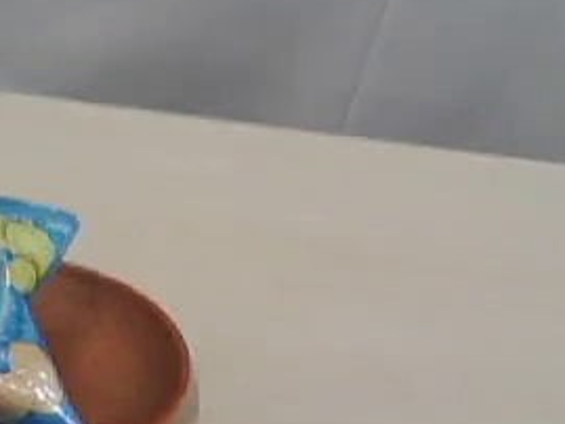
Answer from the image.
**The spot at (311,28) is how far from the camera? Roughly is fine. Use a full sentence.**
The depth of the spot at (311,28) is 99cm.

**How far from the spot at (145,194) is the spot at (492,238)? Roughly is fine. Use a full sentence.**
Going straight from the spot at (492,238) to the spot at (145,194) covers 20cm.

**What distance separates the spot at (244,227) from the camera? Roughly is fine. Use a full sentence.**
The photo places the spot at (244,227) at a depth of 57cm.

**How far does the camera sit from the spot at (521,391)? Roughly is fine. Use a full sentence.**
From the lens, the spot at (521,391) is about 48cm away.

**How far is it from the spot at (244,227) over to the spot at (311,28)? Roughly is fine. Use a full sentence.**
Between the spot at (244,227) and the spot at (311,28), the distance is 45cm.

